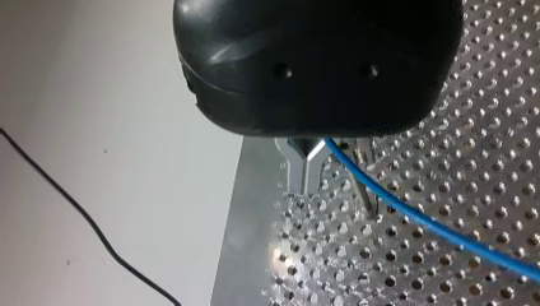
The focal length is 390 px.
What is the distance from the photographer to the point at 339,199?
0.350 metres

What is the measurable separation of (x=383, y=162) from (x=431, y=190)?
47 millimetres

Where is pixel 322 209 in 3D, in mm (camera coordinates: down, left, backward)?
(44, -45, -355)

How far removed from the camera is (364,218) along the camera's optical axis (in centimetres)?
33.5

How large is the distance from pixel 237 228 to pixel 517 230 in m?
0.233

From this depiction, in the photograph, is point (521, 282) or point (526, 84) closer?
point (521, 282)

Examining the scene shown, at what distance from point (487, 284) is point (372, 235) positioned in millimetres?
89

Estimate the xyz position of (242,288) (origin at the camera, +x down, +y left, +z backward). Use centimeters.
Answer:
(11.3, 2.7, -34.5)

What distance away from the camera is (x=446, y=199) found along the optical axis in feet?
1.047

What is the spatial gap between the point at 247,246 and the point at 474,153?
21.4 cm

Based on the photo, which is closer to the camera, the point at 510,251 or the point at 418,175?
the point at 510,251

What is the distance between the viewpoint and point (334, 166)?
0.366 metres

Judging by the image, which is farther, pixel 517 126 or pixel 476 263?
pixel 517 126

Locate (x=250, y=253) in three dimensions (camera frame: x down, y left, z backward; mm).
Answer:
(84, 21, -357)

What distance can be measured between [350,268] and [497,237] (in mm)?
114

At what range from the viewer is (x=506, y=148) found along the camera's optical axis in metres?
0.320

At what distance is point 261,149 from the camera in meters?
0.399

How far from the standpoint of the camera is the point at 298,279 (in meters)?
0.333

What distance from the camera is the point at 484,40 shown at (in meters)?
0.367

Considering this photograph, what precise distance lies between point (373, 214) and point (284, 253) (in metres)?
0.085

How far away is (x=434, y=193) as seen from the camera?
32.4 cm
